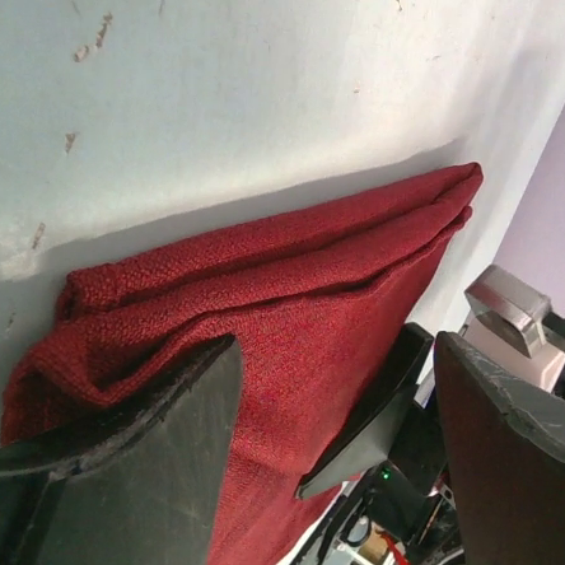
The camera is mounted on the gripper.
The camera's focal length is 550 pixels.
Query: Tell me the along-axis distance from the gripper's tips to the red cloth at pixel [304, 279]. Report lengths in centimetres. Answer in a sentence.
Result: Along the tool axis, the red cloth at pixel [304, 279] sits beyond the tool tip by 1.4 cm.
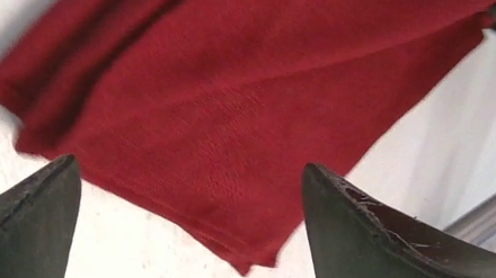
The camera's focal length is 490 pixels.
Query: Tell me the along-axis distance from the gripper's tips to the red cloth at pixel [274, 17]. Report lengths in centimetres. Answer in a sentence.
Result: Along the tool axis, the red cloth at pixel [274, 17] sits beyond the tool tip by 11.3 cm.
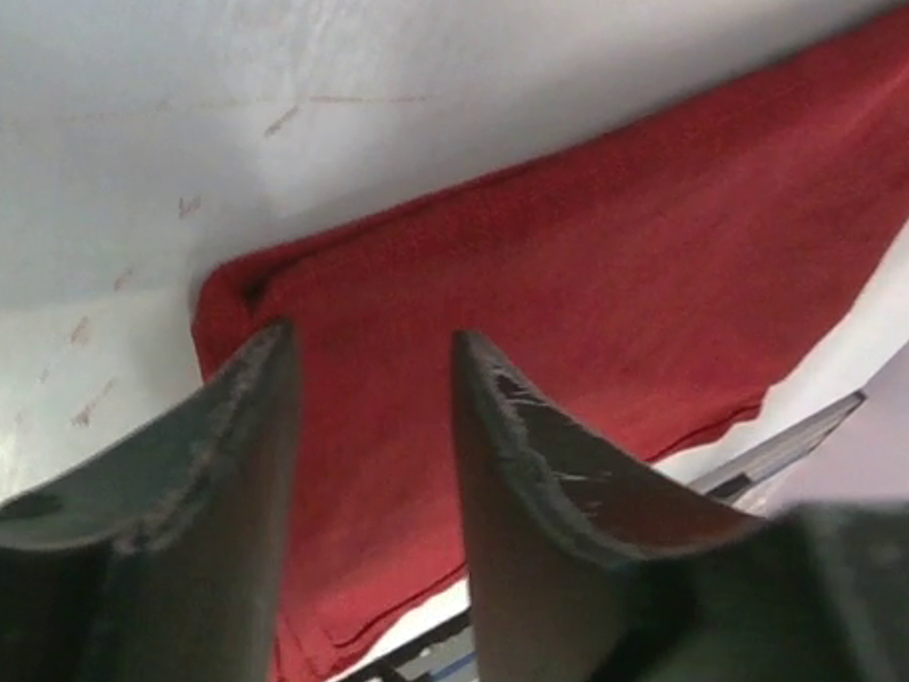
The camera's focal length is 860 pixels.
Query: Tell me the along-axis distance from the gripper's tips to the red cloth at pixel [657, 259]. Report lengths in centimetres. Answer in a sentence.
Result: Along the tool axis, the red cloth at pixel [657, 259] sits beyond the tool tip by 5.8 cm.
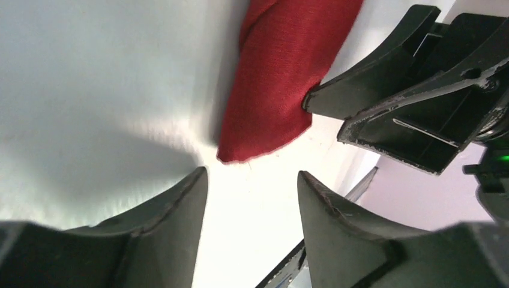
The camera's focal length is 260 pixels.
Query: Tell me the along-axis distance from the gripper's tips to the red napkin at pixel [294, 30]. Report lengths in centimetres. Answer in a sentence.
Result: Along the tool axis, the red napkin at pixel [294, 30] sits beyond the tool tip by 4.4 cm.
